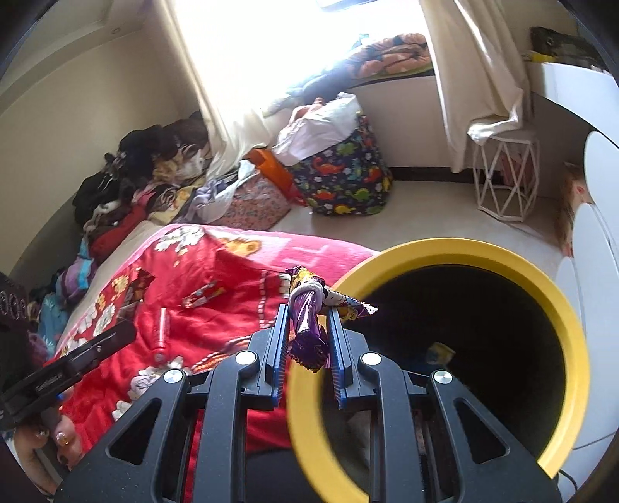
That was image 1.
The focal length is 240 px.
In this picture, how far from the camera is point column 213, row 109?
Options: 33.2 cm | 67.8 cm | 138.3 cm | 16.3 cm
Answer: 138.3 cm
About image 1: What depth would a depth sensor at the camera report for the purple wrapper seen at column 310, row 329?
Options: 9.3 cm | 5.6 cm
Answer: 9.3 cm
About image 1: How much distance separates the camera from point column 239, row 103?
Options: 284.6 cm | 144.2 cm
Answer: 144.2 cm
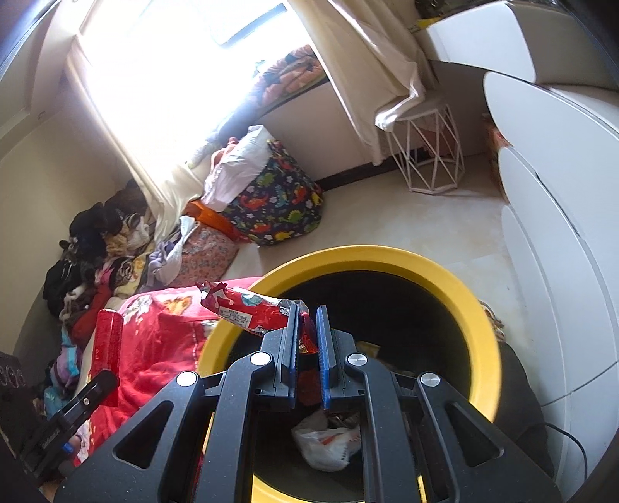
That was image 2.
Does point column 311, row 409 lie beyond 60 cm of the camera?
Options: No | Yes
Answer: No
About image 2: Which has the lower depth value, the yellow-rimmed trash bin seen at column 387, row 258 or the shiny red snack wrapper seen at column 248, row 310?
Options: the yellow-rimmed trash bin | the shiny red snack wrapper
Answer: the shiny red snack wrapper
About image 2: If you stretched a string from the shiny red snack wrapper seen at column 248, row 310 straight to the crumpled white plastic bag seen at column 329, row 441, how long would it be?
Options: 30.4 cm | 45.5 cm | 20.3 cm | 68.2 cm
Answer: 20.3 cm
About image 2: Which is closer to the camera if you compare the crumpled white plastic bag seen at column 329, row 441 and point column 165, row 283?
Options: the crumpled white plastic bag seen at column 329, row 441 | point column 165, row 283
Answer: the crumpled white plastic bag seen at column 329, row 441
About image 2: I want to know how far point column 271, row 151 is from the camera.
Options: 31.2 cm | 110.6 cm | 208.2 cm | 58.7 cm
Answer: 110.6 cm
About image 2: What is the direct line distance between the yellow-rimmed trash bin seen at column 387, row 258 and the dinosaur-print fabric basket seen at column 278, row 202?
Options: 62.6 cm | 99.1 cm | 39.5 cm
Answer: 99.1 cm
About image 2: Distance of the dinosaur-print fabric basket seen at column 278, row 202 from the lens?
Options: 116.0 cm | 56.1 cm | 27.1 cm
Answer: 116.0 cm
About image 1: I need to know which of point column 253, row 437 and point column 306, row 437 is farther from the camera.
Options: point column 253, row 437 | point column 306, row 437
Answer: point column 253, row 437
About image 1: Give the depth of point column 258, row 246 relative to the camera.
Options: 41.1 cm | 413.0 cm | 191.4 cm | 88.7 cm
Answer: 41.1 cm
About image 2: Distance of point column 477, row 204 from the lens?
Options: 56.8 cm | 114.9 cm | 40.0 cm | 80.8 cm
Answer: 80.8 cm
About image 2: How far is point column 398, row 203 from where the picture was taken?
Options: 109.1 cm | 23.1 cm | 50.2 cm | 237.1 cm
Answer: 109.1 cm
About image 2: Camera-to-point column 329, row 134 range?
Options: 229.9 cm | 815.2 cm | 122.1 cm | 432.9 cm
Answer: 122.1 cm
